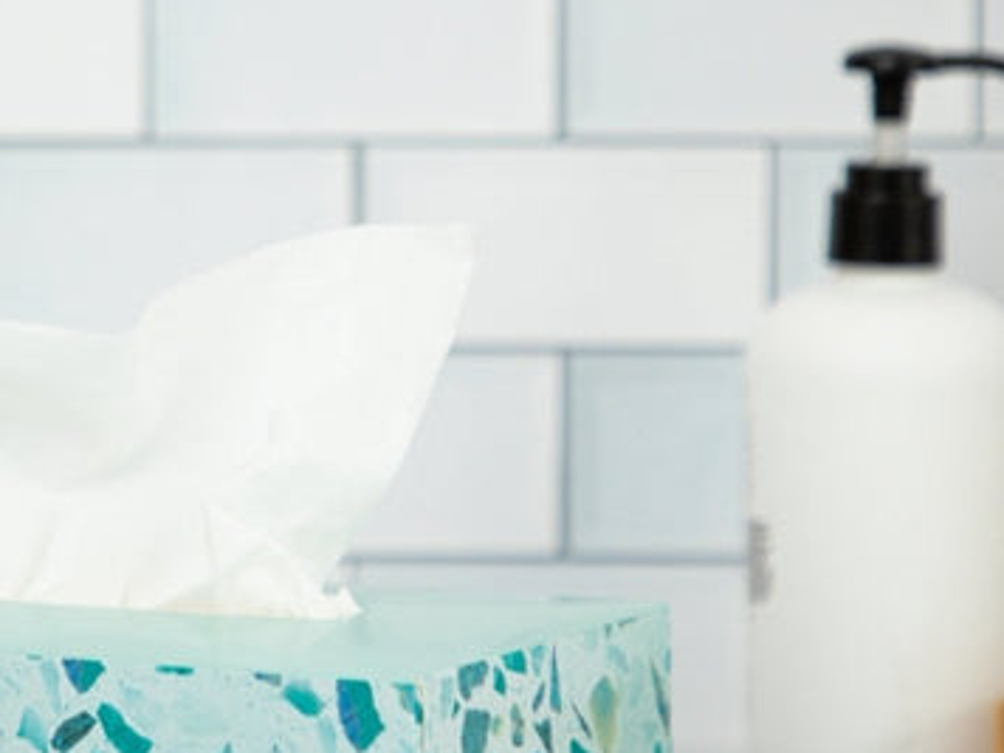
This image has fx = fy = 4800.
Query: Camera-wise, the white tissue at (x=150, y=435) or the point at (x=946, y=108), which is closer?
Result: white tissue at (x=150, y=435)
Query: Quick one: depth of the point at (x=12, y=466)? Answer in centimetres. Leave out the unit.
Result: 113
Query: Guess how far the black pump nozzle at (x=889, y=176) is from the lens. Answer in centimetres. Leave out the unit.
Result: 124
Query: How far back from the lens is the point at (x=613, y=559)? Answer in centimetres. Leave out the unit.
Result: 138
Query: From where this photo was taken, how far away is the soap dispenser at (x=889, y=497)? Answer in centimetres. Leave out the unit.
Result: 123
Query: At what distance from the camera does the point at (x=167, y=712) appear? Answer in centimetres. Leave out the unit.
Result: 102
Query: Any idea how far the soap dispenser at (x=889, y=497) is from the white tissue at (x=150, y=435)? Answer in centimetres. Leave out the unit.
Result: 22
